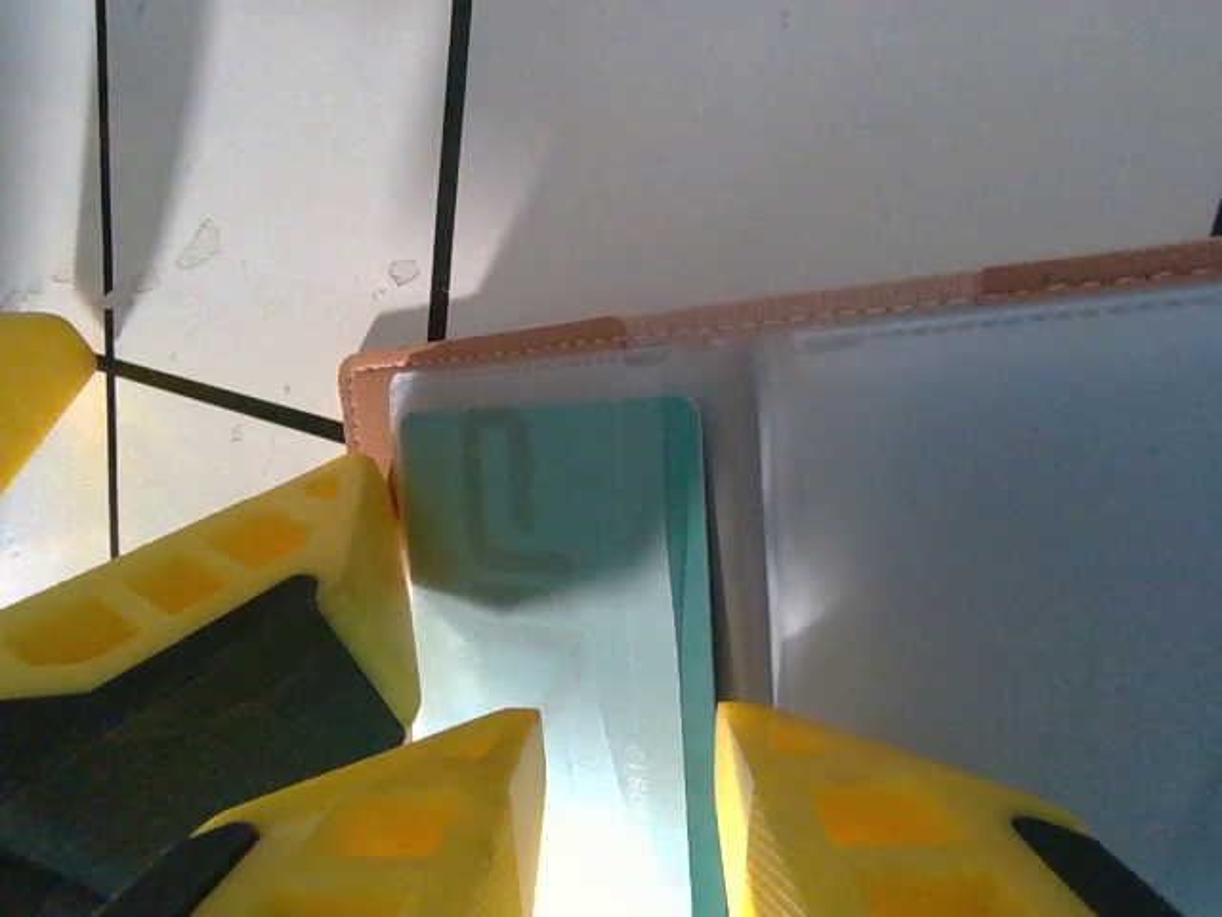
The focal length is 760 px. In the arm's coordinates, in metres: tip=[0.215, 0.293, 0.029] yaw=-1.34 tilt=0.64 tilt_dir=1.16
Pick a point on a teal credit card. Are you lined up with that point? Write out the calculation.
Teal credit card: at (558, 533)
Where the gripper would land if lowered straight down: (670, 709)
Error right in the image ~ -0.016 m
Error up in the image ~ 0.023 m
Image right, in the arm's axes = (cos(yaw), sin(yaw)) = (cos(-1.34), sin(-1.34)) = (0.229, -0.973)
Image up, in the arm's axes = (-sin(yaw), cos(yaw)) = (0.973, 0.229)
Move = error right * image right + error up * image up = -0.016 * (0.229, -0.973) + 0.023 * (0.973, 0.229) = (0.019, 0.021) m
New position = tip + move = (0.215, 0.293) + (0.019, 0.021) = (0.234, 0.314) m
Length of the move = sqrt(0.019**2 + 0.021**2) = 0.028 m
Lined up (within 0.02 m)? 0.028 >= 0.02, so no
